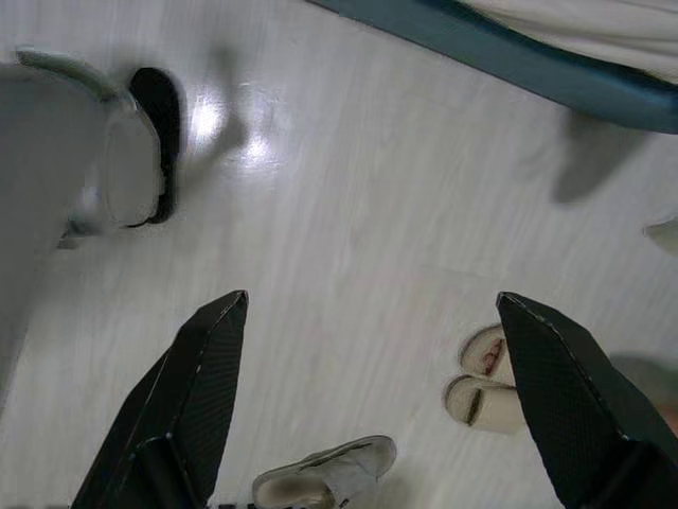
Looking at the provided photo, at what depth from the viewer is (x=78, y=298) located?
0.633m

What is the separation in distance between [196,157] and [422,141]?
34.3cm

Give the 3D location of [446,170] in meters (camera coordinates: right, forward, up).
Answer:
(0.176, 0.703, 0.126)

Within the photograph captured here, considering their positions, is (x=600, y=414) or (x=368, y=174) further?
(x=368, y=174)

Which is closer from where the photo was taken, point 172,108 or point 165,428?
point 165,428

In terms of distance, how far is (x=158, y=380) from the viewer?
0.076 m

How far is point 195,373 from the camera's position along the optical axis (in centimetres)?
7.7

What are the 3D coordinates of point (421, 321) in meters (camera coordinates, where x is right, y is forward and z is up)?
(0.152, 0.796, -0.138)

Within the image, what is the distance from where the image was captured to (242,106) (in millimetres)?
591

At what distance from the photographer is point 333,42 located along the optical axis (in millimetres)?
599

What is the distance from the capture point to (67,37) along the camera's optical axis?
1.696 ft

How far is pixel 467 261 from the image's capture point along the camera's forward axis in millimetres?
776

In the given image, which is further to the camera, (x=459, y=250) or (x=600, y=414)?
(x=459, y=250)

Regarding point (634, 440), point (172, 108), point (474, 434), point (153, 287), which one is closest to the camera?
point (634, 440)

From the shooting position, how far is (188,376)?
0.250 feet

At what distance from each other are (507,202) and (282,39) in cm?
45.9

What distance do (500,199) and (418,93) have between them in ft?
0.788

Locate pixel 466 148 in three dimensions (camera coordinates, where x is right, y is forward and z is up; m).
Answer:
(0.208, 0.700, 0.160)

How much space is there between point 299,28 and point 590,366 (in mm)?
605

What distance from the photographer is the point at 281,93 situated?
59.8 cm

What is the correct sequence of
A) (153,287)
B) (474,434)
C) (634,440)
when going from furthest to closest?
1. (474,434)
2. (153,287)
3. (634,440)

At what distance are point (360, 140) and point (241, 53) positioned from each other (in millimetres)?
207

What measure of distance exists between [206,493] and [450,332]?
2.514 feet
